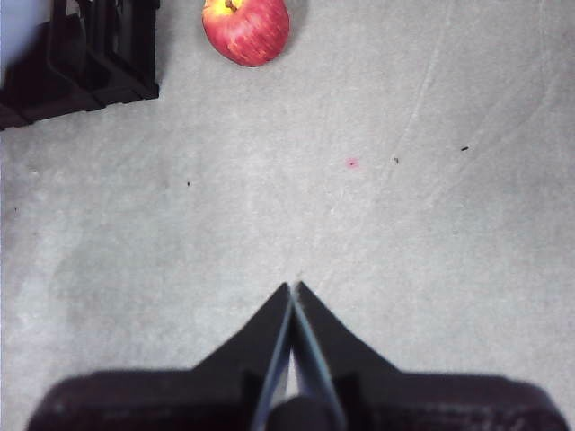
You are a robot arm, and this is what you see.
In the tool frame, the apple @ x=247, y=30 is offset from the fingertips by 3.9 cm left, 9.3 cm up and 26.1 cm forward.
